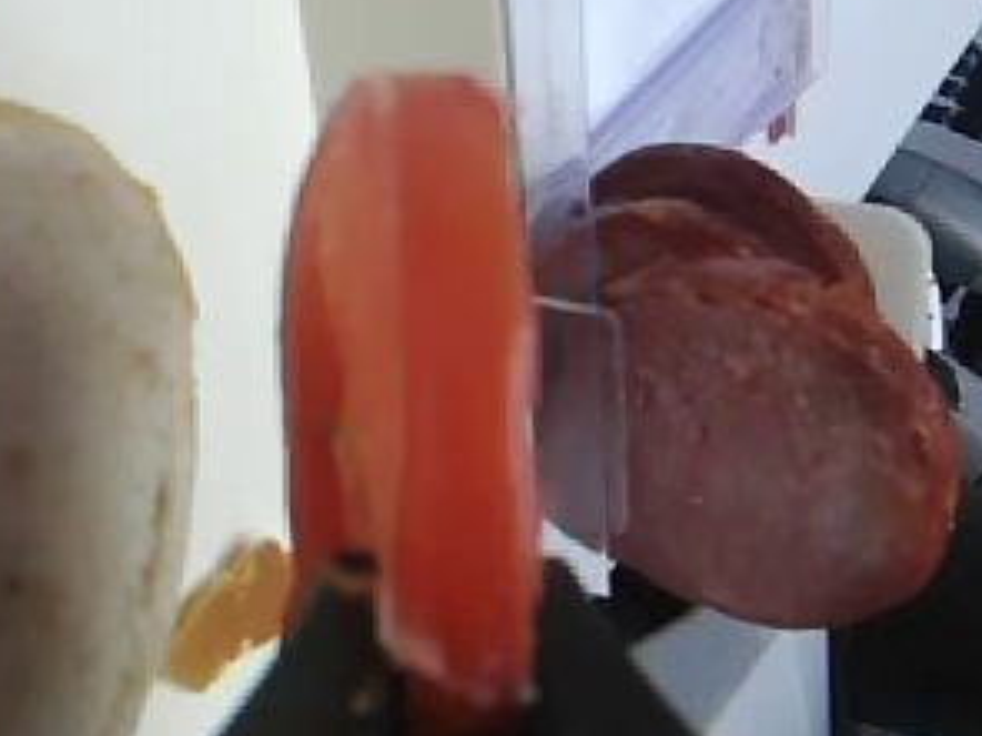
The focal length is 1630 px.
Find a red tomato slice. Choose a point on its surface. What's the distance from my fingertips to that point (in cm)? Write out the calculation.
Where the fingertips would meet: at (453, 671), depth ≈ 12.1 cm
Red tomato slice: at (411, 341), depth ≈ 9.3 cm
Forward = object depth − fingertip depth = 9.3 − 12.1 = -2.8 cm
Right of the fingertips ≈ -0.3 cm
Down from the fingertips ≈ -2.5 cm
Distance = √(forward² + right² + down²) = √((-2.8)² + (-0.3)² + (-2.5)²) = 3.8 cm
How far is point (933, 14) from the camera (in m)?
0.511
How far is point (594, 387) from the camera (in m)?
0.238
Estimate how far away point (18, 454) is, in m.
0.148
